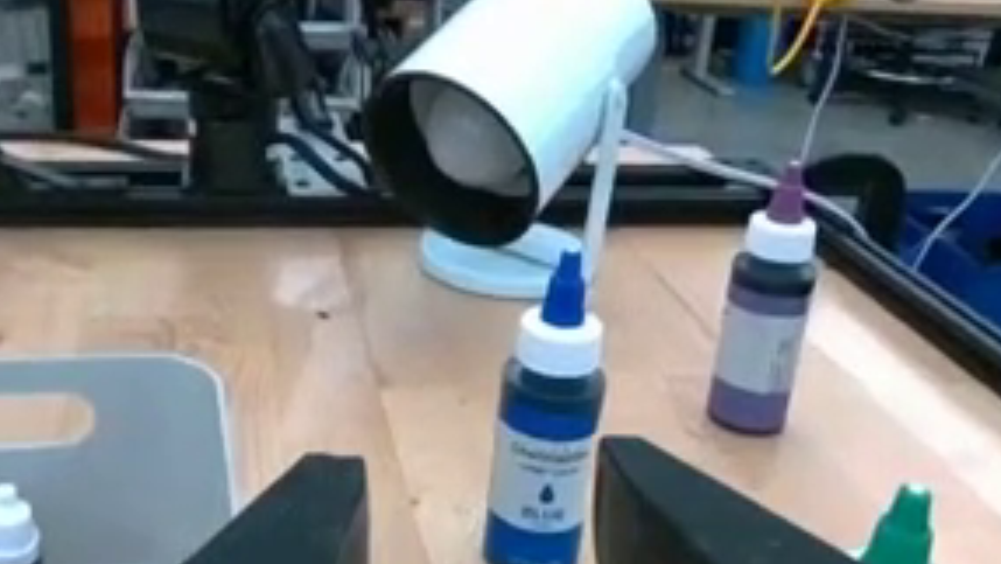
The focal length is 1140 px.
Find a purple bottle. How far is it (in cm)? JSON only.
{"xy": [775, 274], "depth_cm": 44.9}
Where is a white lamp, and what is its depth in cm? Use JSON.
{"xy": [495, 106], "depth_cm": 51.6}
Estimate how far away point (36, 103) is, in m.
2.61
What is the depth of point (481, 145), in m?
0.57
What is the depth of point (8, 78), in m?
2.81
